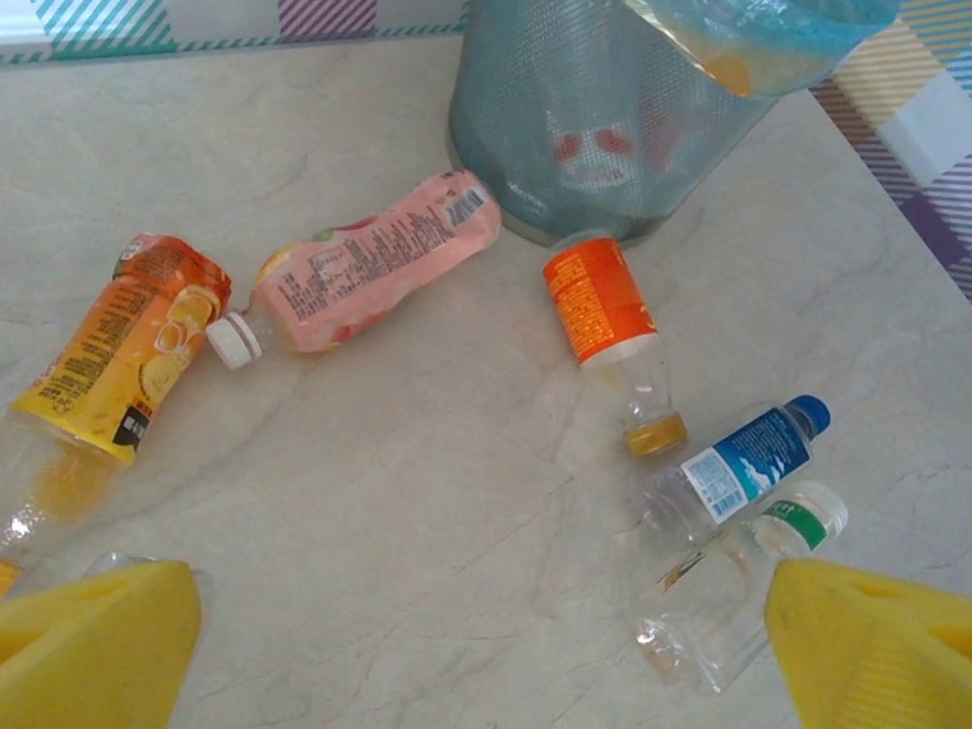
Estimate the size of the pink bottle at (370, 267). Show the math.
Physical size ~ 20.4 cm
Endpoints: (214, 346), (495, 205)
Apparent size = sqrt((495 - 214)**2 + (346 - 205)**2) = 314 px
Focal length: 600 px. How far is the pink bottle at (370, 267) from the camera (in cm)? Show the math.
Depth = focal length * physical size / apparent size = 600 * 20.4 / 314 = 39.0 cm
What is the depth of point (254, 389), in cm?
37.8
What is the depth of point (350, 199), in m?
0.457
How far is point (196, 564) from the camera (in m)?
0.330
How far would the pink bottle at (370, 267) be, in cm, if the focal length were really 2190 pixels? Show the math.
Depth = focal length * physical size / apparent size = 2190 * 20.4 / 314 = 142.3 cm
